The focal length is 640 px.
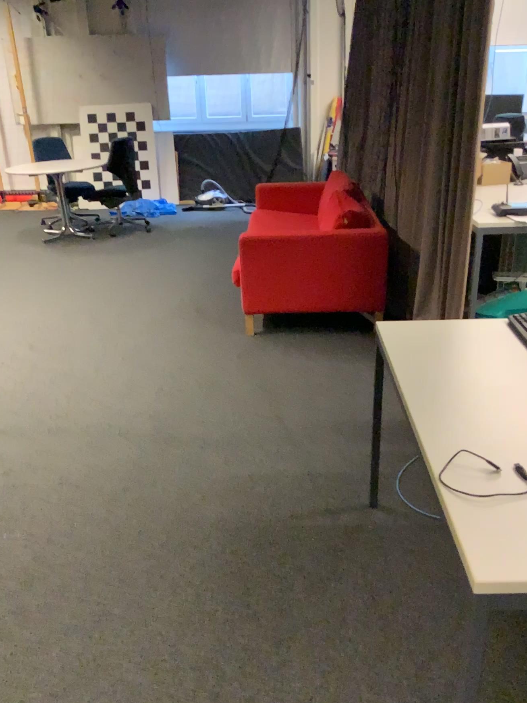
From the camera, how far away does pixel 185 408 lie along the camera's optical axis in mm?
3133

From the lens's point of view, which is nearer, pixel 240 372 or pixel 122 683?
pixel 122 683

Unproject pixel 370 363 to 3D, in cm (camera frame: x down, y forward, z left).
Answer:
(6, 351, -59)

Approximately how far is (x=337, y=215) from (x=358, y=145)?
46 centimetres

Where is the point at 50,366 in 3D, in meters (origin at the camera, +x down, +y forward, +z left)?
(0.08, 3.65, 1.21)

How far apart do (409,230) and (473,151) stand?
0.90m

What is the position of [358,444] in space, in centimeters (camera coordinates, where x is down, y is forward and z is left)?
(41, 278, -41)

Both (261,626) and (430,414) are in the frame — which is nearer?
(430,414)

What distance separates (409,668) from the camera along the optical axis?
1718mm

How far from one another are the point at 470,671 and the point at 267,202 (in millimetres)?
4042

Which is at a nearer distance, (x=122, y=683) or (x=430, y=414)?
(x=430, y=414)

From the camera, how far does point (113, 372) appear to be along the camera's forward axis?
140 inches

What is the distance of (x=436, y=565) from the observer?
2.06 metres

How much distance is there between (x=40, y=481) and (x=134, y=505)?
1.47 ft

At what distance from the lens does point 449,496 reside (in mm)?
1223

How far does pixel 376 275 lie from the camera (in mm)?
3882

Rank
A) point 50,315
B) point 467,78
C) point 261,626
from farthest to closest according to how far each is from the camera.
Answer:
point 50,315, point 467,78, point 261,626

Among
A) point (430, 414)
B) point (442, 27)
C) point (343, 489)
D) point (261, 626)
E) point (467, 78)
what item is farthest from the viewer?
point (442, 27)

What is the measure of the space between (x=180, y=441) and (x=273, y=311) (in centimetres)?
138

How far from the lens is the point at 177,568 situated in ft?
6.90

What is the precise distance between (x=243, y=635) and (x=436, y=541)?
29.7 inches

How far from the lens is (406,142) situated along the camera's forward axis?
3739 mm

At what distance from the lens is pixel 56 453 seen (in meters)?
2.78
